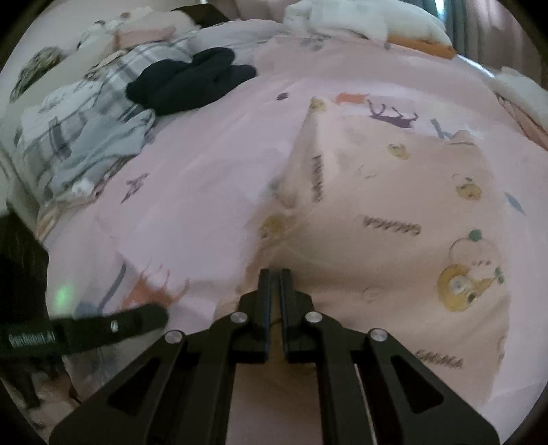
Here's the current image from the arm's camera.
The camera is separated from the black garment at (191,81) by 35.8 cm.
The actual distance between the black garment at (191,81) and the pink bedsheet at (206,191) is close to 34.9 cm.
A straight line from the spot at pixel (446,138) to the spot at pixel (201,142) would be 31.8 cm long.
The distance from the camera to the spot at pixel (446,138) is 17.7 cm.
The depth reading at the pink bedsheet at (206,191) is 18.8 cm.
